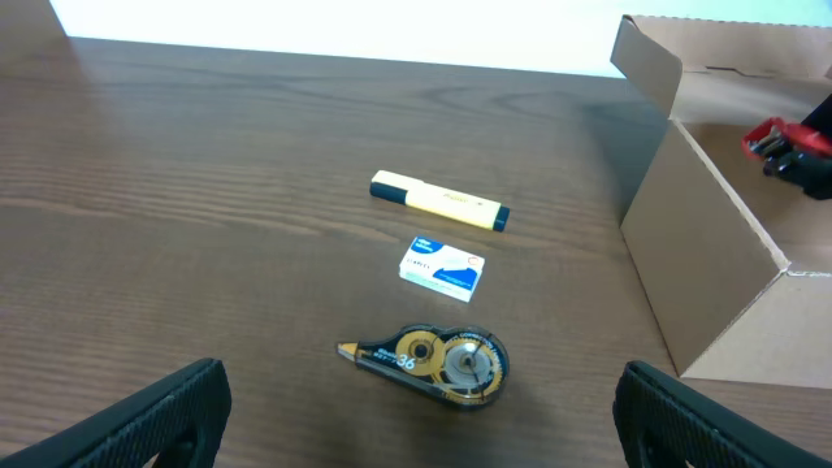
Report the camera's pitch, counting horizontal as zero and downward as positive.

44 deg

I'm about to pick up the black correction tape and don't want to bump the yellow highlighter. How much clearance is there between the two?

10cm

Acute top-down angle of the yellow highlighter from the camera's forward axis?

71 deg

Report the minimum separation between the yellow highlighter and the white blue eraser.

4cm

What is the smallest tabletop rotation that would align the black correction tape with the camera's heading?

86 deg

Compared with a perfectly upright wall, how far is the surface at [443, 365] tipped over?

80 deg

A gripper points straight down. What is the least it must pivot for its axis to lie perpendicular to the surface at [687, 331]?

88 deg

